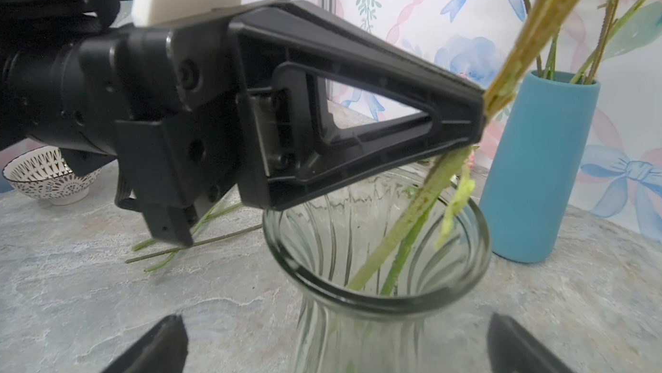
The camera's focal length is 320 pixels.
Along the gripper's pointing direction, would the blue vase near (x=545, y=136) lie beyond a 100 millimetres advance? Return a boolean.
true
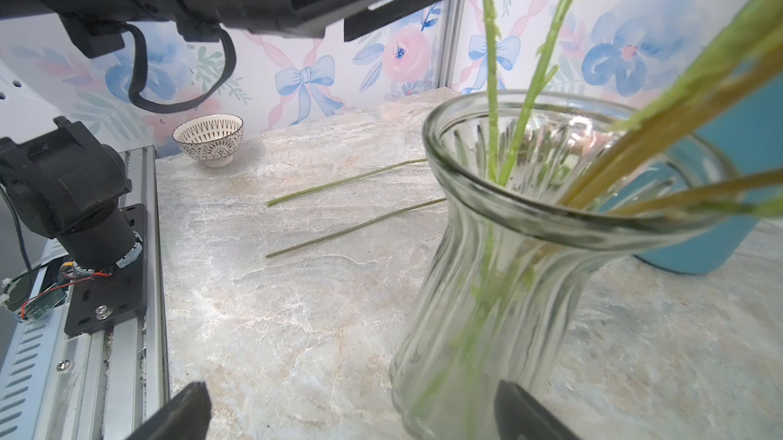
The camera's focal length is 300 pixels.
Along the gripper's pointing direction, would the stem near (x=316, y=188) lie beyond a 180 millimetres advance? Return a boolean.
true
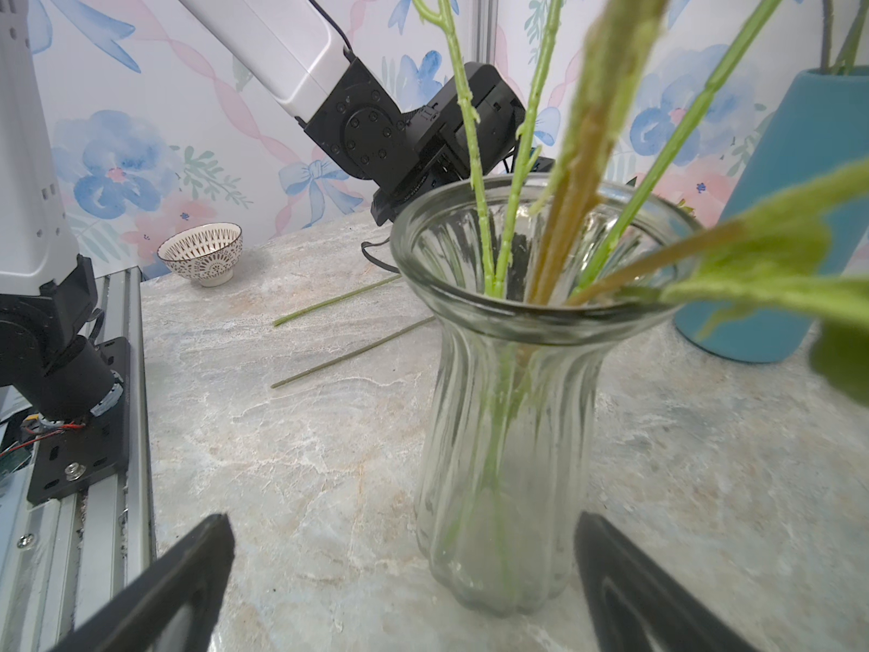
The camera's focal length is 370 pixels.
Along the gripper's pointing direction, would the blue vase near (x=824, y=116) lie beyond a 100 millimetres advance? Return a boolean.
true
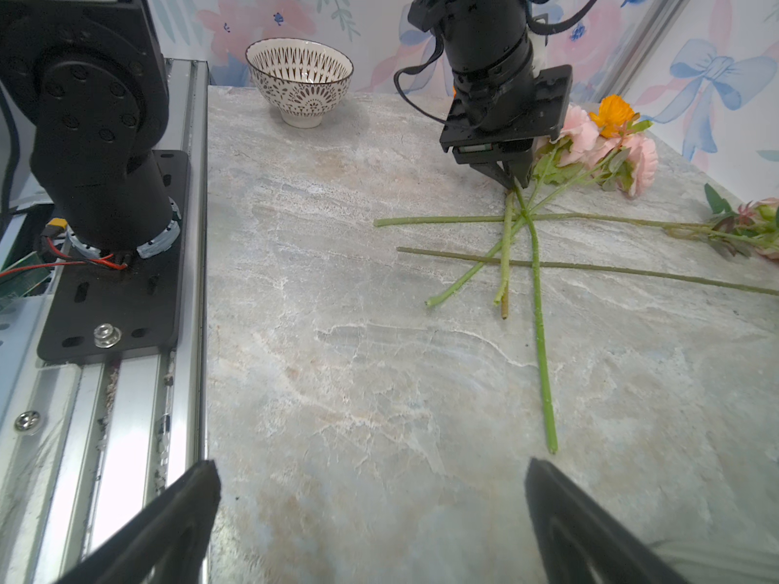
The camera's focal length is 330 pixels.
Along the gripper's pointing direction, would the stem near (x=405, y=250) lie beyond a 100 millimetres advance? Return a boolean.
true
